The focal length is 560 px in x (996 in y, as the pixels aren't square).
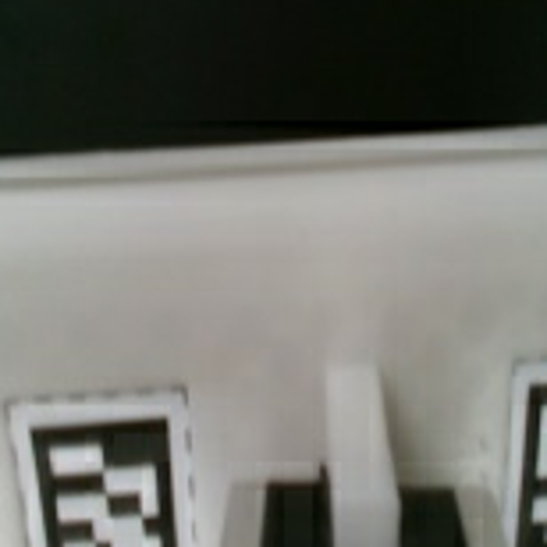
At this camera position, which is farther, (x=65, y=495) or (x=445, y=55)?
(x=445, y=55)

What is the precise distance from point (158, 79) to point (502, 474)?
95mm

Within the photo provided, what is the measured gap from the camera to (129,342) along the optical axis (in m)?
0.109

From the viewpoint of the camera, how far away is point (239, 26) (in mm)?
140

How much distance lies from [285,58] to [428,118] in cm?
3.9

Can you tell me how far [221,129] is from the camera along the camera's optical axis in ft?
0.473

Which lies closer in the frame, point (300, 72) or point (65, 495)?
point (65, 495)

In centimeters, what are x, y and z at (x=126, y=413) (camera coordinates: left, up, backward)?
(2.8, -1.5, -11.3)

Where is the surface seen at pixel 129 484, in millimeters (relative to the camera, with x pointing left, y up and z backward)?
(29, -24, -116)

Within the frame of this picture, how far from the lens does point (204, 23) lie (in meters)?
0.140

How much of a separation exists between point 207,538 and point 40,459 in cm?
3.4

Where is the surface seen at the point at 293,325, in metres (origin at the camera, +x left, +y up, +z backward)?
(-0.004, -0.006, -0.107)

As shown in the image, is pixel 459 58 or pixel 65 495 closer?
pixel 65 495

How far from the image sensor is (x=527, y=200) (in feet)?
0.327

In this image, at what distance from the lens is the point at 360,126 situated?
14.6 centimetres

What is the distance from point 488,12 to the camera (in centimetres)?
14.2

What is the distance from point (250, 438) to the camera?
0.371 feet

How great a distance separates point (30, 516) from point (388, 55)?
0.101 metres

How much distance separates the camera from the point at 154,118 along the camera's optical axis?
0.143m

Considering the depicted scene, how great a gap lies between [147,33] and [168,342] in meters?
0.052

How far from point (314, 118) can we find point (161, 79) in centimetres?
3.9
